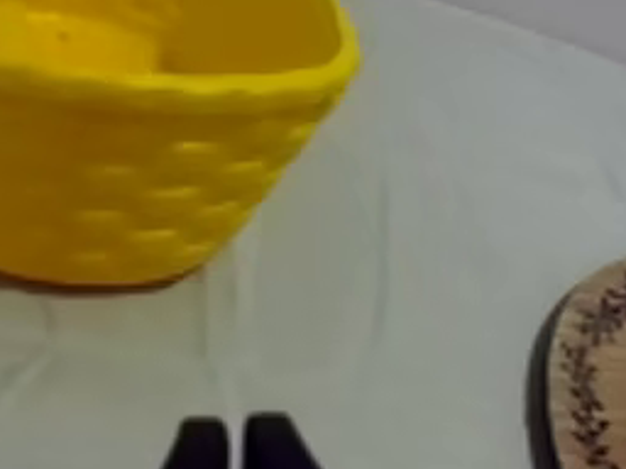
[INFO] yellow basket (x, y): (111, 179)
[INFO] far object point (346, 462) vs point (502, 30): Point (502, 30)
